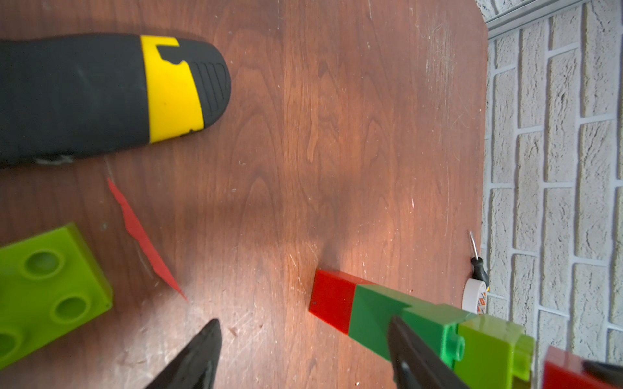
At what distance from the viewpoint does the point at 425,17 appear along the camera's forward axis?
288 mm

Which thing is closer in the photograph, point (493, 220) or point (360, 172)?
point (360, 172)

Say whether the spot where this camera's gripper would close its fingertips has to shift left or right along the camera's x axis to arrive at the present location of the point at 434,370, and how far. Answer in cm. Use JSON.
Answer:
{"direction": "right", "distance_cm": 3.8}

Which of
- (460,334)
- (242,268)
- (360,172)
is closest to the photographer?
(460,334)

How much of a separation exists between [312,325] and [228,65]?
180mm

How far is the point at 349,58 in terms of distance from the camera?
0.637 feet

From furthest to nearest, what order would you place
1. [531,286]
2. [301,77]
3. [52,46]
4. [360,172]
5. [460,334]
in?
[531,286]
[360,172]
[301,77]
[460,334]
[52,46]

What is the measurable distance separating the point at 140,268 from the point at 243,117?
9.1 cm

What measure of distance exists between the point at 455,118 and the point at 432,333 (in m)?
0.392

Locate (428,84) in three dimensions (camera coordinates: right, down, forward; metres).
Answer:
(0.166, -0.149, 0.299)

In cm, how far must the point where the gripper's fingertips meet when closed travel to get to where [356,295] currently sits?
5.5

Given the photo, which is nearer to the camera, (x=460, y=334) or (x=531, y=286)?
(x=460, y=334)

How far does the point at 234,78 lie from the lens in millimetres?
127

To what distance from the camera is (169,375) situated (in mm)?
64

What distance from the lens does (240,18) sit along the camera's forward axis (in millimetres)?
129

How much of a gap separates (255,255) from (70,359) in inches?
3.36

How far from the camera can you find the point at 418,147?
285mm

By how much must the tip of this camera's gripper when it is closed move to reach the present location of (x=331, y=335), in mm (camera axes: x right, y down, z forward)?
(20, 58, 92)

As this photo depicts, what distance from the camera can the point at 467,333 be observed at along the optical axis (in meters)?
0.095

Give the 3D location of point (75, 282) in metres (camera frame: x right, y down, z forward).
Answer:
(-0.079, 0.026, 0.074)

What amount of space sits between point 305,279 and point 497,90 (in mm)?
682

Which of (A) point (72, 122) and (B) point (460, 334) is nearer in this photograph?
(A) point (72, 122)

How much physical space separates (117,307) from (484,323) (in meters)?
0.169

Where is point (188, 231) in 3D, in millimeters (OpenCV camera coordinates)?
(-62, 15, 113)

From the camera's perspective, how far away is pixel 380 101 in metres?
0.226

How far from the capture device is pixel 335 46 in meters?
0.181

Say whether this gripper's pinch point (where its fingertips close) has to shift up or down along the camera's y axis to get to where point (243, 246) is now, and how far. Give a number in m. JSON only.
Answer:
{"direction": "up", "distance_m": 0.024}
